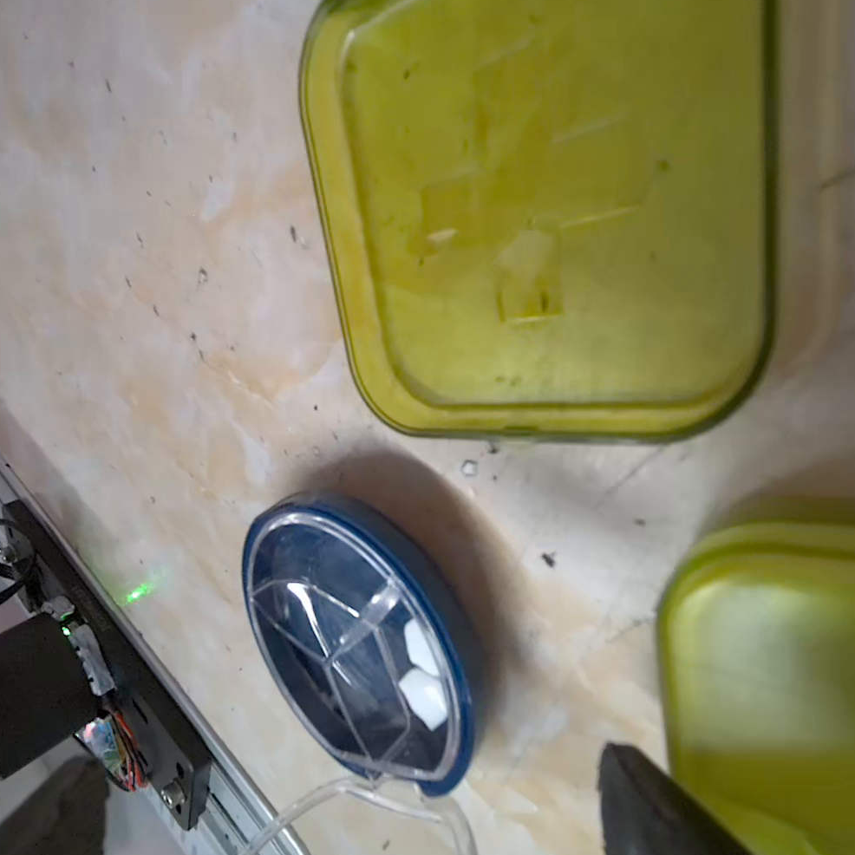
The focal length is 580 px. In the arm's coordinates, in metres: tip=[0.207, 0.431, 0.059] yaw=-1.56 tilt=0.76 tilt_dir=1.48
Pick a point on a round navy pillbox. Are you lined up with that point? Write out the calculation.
Round navy pillbox: pixel (359, 645)
Spot straight below the gripper: (460, 693)
Gap right in the picture ≈ -0.027 m
Gap up in the picture ≈ -0.005 m (as if seen from straight overhead; perspective puts the point's pixel above the landing spot)
Picture right, in the arm's axes = (cos(yaw), sin(yaw)) = (cos(-1.56), sin(-1.56)) = (0.011, -1.000)
Picture up, in the arm's axes = (-sin(yaw), cos(yaw)) = (1.000, 0.011)
Move = gap right × picture right + gap up × picture up = -0.027 × (0.011, -1.000) + (-0.005) × (1.000, 0.011) = (-0.005, 0.027) m
Target = tip + move = (0.207, 0.431) + (-0.005, 0.027) = (0.202, 0.458) m
Distance to move = √((-0.005)² + 0.027²) = 0.027 m
Lined up (within 0.02 m)? 0.027 ≥ 0.02, so no
